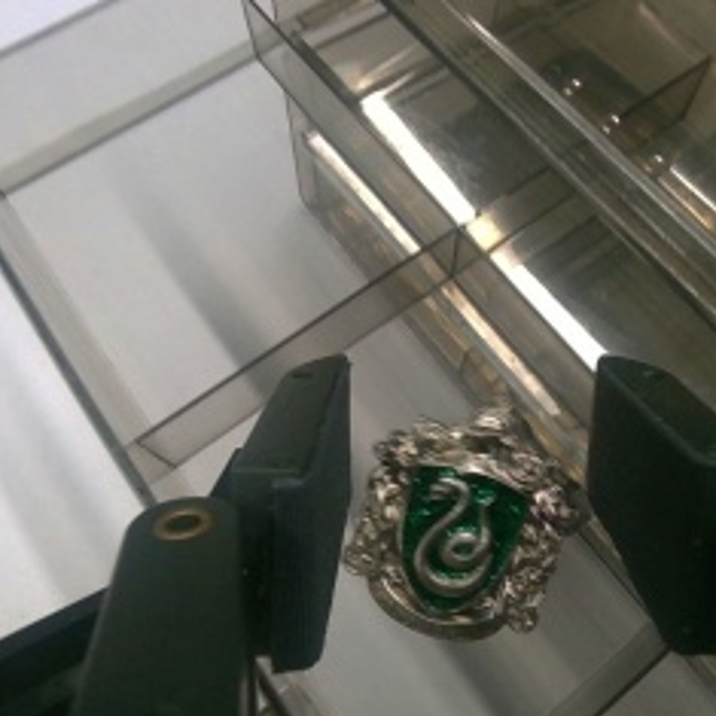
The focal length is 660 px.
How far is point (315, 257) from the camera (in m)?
0.217
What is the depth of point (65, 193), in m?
0.222
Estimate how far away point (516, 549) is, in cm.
9.3
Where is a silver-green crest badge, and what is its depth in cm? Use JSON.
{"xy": [476, 504], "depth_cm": 9.1}
